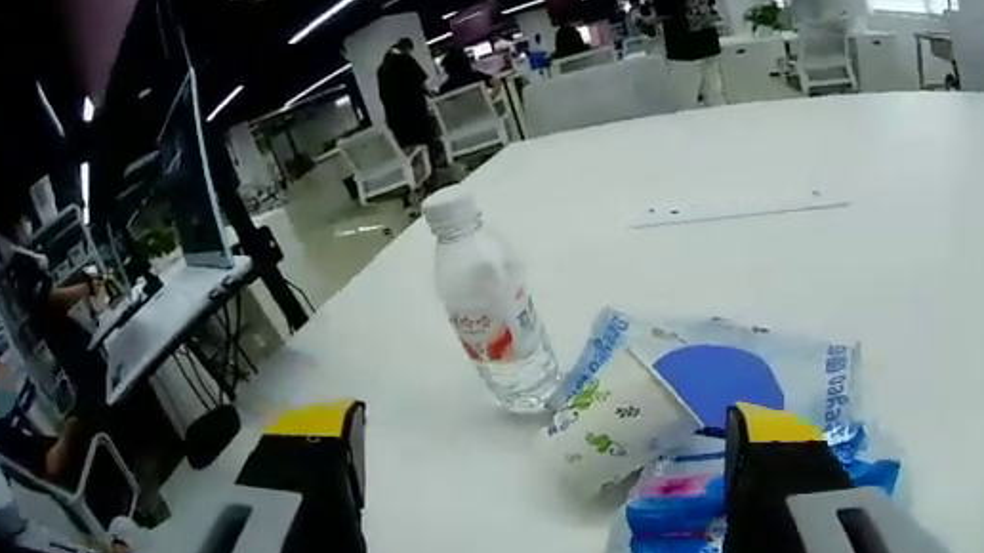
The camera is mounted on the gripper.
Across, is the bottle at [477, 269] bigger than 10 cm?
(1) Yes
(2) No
(2)
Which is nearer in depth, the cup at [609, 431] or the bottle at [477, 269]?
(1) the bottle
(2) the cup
(2)
